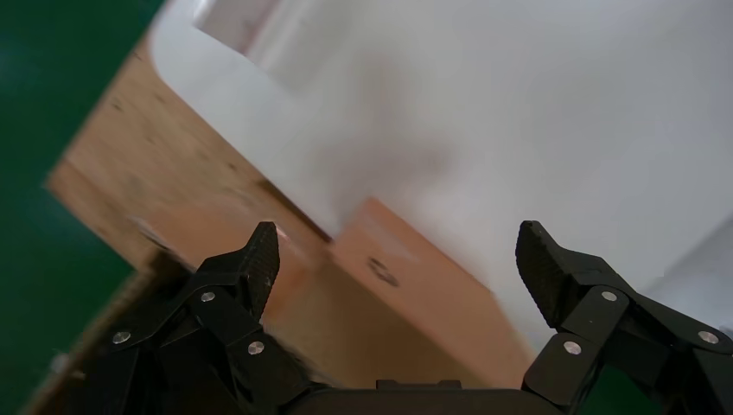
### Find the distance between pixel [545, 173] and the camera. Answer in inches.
13.2 inches.

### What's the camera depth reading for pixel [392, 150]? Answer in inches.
14.0 inches.

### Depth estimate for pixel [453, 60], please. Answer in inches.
12.7 inches.

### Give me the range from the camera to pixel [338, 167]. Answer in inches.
14.5 inches.

